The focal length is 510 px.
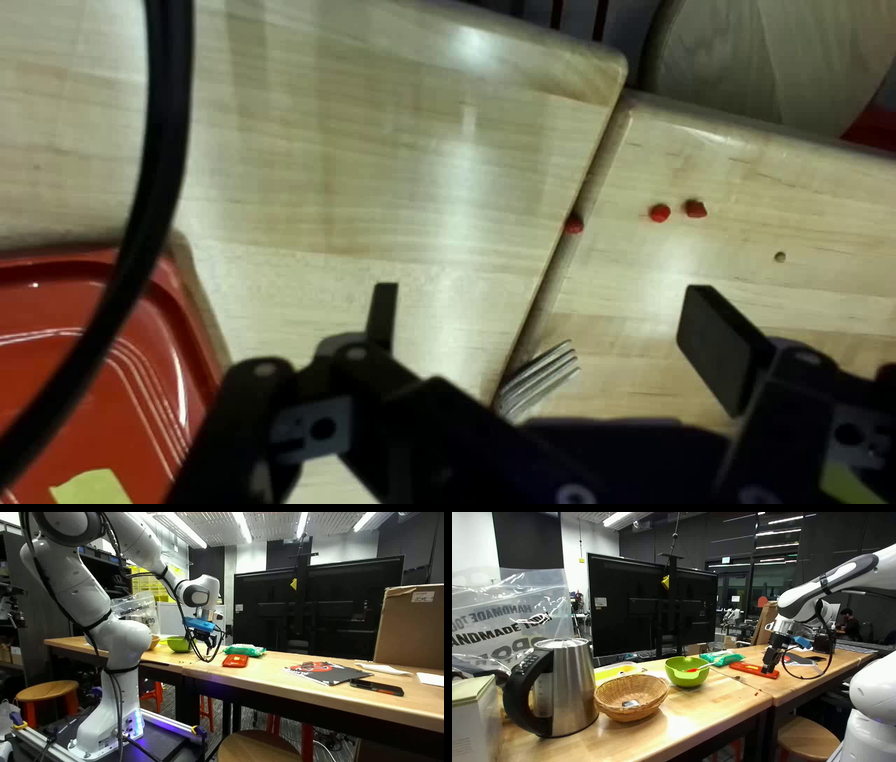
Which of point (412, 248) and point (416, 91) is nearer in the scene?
point (416, 91)

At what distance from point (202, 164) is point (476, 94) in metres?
0.098

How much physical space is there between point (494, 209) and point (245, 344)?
0.118 metres

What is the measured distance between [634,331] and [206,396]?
0.209m

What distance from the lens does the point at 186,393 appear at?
0.666 ft

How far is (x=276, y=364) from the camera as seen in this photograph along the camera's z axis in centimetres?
10.9

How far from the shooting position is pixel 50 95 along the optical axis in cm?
15.4

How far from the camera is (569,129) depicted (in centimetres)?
20.4

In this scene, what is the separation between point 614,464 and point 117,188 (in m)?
0.172

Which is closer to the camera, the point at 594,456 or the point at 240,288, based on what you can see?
the point at 594,456

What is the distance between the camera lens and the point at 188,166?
0.174 meters

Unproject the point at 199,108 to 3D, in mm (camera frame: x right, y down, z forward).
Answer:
(-80, -47, 166)

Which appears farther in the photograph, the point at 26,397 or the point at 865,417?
the point at 26,397

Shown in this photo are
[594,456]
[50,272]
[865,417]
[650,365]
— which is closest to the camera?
[594,456]

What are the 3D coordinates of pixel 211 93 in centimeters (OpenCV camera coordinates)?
(-7.6, -5.2, 16.4)

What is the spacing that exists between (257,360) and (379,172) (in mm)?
101

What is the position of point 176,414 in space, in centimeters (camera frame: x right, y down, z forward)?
(-10.9, 6.4, 20.5)

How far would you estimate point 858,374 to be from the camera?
36.4 centimetres

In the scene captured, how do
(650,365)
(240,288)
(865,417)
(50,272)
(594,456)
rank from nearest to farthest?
(594,456), (865,417), (50,272), (240,288), (650,365)

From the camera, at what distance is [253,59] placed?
0.163 m

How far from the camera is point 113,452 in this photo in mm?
206

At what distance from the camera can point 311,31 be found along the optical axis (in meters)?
0.164

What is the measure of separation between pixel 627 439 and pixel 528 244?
0.140m
